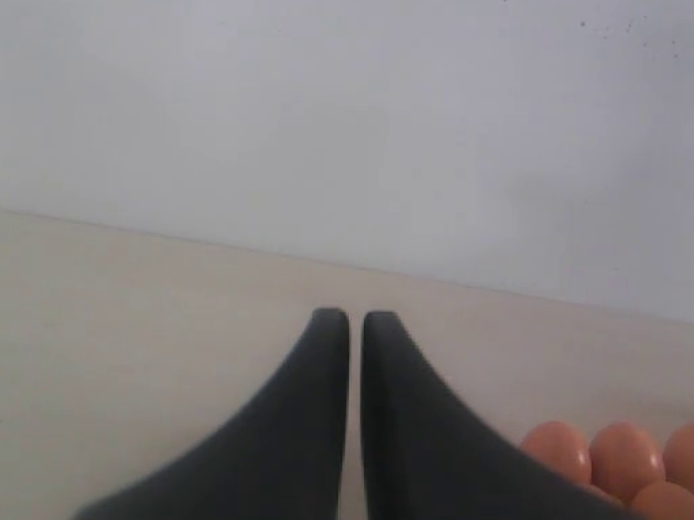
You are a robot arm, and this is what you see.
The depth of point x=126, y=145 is 0.702m.
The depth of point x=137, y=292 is 0.613m.
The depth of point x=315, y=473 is 0.068m.
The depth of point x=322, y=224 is 0.710m.
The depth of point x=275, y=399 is 0.085m.
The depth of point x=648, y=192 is 0.642m.
